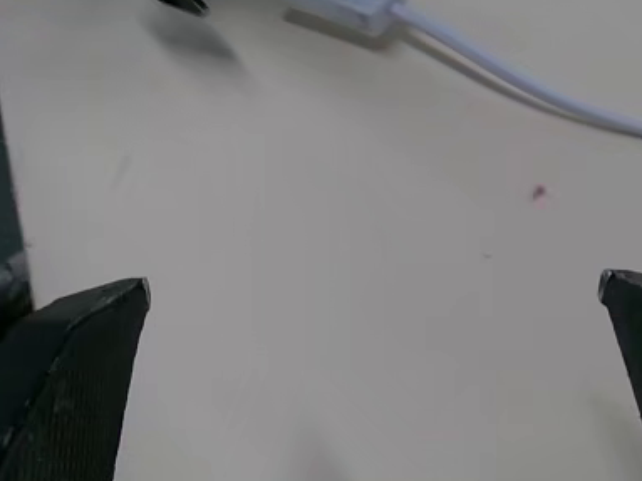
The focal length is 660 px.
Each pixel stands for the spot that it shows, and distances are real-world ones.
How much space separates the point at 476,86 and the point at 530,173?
1.88 inches

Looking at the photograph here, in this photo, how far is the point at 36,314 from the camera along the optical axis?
79mm

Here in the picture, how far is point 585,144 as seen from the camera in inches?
8.81

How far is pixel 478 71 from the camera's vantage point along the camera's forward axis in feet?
0.835

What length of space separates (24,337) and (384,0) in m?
0.236

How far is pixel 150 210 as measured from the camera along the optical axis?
242 mm

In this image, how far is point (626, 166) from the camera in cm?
21.5

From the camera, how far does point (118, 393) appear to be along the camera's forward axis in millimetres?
87

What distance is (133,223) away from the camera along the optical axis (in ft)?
0.789

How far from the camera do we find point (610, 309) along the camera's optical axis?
102 millimetres

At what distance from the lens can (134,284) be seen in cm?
9.6

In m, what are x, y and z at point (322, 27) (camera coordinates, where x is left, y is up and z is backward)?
(-0.001, 0.092, -0.286)

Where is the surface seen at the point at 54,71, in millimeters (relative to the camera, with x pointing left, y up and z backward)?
(123, 78, -300)

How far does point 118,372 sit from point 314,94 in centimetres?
19.2

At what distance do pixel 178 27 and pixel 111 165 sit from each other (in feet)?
0.270

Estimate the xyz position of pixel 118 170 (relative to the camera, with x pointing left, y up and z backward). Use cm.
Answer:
(8.0, 2.8, -25.8)

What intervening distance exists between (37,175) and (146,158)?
4.7 cm

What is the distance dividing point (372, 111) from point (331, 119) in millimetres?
16
